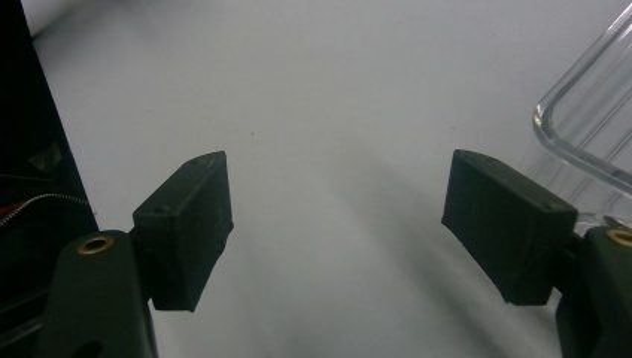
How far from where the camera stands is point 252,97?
0.678ft

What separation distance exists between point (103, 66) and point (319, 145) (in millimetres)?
240

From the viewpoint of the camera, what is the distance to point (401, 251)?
137 millimetres

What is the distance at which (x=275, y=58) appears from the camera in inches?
8.46

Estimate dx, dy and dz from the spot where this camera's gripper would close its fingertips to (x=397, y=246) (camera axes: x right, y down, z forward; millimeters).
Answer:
(26, 20, 26)

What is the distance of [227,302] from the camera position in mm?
153

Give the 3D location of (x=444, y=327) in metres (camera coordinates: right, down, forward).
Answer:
(0.048, 0.055, 0.120)

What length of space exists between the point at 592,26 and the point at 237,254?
0.201 meters

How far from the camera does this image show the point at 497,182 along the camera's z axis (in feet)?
0.265

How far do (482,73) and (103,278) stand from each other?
0.567ft

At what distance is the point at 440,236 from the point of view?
5.28 inches

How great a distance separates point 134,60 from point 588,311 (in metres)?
0.323

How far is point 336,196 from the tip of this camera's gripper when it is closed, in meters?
0.045

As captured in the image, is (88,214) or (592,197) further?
(88,214)

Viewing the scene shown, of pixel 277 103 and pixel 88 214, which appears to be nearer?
pixel 277 103

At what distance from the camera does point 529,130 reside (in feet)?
0.459

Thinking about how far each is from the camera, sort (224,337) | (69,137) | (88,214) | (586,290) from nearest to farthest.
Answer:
(586,290) < (224,337) < (88,214) < (69,137)

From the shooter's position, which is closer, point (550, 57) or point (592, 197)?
point (592, 197)

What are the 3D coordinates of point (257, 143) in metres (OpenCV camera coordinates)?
(-0.033, -0.021, 0.189)

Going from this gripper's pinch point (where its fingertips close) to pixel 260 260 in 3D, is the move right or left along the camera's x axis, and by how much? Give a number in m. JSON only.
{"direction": "left", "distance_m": 0.035}

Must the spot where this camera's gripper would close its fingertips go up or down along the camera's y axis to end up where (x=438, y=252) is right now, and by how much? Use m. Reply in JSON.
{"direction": "down", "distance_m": 0.021}

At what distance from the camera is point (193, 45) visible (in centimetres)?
25.4

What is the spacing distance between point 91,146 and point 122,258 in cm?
22.3

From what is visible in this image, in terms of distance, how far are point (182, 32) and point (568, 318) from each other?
0.300 m

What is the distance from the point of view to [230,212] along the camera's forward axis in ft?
0.339

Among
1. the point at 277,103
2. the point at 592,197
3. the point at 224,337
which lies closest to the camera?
the point at 592,197

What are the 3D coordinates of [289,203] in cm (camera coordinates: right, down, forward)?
(-1.3, 1.2, 16.5)
